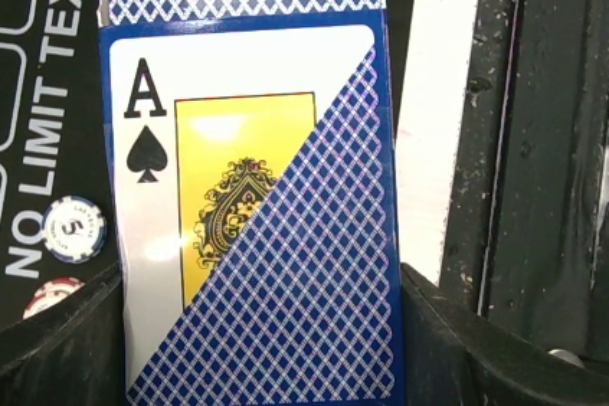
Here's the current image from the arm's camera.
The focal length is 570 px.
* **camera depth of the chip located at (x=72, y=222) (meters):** 0.350
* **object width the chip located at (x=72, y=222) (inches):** 1.6
